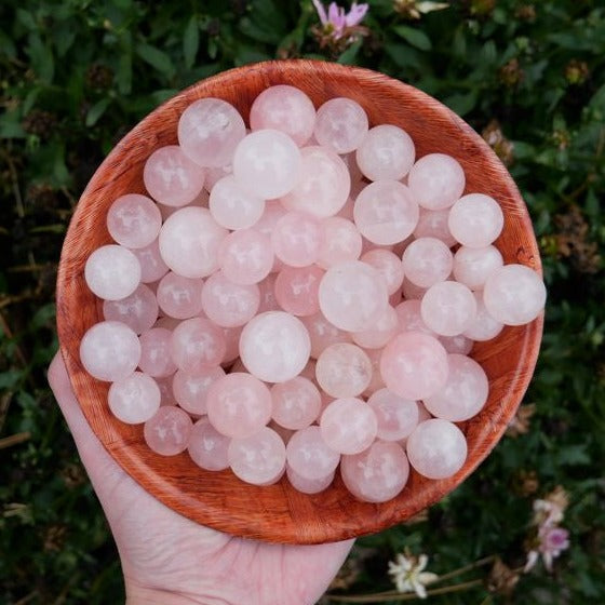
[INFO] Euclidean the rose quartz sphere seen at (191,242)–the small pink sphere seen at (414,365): 3.4 inches
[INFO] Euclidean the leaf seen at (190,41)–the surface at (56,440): 7.1 inches
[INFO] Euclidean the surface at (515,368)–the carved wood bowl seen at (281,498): 3.7 inches
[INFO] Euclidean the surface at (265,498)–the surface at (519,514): 5.8 inches
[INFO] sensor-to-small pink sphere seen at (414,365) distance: 15.8 inches
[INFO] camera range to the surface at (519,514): 20.6 inches
